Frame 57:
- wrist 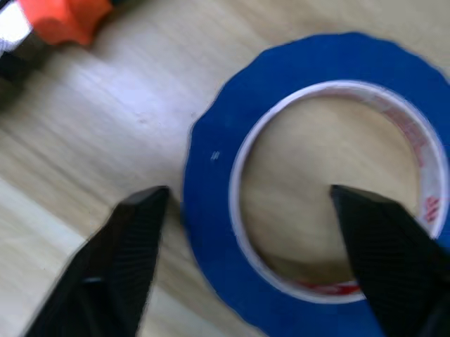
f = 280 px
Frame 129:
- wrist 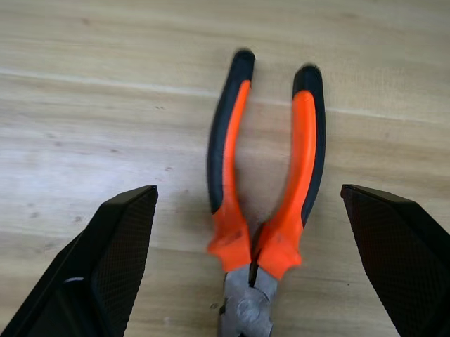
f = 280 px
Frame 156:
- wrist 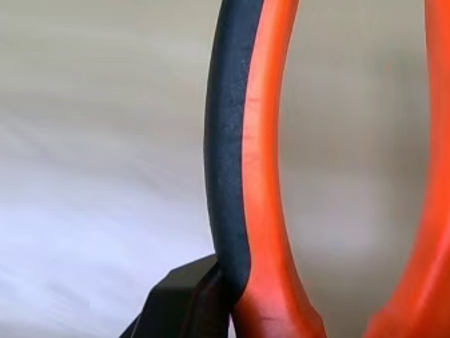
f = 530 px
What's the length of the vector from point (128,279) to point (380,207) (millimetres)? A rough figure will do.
Approximately 71 millimeters.
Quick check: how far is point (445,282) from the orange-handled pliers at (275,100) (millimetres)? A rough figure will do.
Approximately 37 millimeters.
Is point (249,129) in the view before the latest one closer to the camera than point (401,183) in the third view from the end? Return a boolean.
False
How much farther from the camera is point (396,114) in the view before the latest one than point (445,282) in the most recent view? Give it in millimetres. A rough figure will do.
83 millimeters.
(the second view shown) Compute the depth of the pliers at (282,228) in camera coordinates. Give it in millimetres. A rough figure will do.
Approximately 126 millimeters.
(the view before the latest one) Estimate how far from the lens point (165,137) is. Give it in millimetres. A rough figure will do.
Approximately 147 millimeters.
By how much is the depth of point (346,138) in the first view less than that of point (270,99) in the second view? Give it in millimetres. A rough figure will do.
49 millimeters.
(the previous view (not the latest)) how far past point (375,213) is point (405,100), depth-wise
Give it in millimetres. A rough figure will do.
Approximately 76 millimeters.
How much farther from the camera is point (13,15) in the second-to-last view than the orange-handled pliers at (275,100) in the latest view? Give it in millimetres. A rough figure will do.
74 millimeters.
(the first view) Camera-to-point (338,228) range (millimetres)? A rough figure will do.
Approximately 106 millimeters.
